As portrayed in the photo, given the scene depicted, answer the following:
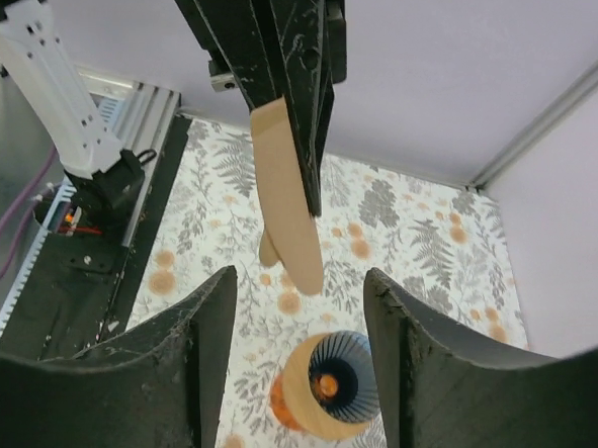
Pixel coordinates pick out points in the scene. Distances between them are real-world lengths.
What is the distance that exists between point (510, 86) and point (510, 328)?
46.2cm

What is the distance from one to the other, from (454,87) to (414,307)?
76.3 centimetres

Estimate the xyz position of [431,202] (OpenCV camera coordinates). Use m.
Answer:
(0.289, -0.046, 0.861)

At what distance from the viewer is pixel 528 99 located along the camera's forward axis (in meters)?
0.768

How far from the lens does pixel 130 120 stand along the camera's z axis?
0.746m

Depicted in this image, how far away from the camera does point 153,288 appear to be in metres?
0.600

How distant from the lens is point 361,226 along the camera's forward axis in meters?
0.773

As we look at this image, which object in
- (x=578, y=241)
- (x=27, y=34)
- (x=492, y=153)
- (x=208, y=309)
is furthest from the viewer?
(x=492, y=153)

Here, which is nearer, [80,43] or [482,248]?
[80,43]

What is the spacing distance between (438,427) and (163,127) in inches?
30.64

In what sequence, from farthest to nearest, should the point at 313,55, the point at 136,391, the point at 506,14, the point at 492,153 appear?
the point at 492,153
the point at 506,14
the point at 313,55
the point at 136,391

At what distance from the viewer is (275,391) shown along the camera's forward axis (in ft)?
1.862

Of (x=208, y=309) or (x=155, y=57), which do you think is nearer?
(x=208, y=309)

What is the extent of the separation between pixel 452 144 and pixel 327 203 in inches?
13.19

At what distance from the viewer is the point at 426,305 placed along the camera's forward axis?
10.5cm

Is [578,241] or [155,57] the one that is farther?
[155,57]

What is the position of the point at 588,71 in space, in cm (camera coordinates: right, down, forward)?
(52.1, -27.5, 70.3)

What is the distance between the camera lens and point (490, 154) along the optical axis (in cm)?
89.9

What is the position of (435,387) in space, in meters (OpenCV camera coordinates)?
(0.025, 0.030, 0.072)

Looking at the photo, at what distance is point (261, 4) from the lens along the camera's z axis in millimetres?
159

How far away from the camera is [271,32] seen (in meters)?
0.169

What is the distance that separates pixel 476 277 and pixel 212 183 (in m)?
0.547

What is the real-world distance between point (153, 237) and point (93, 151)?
19.2 centimetres
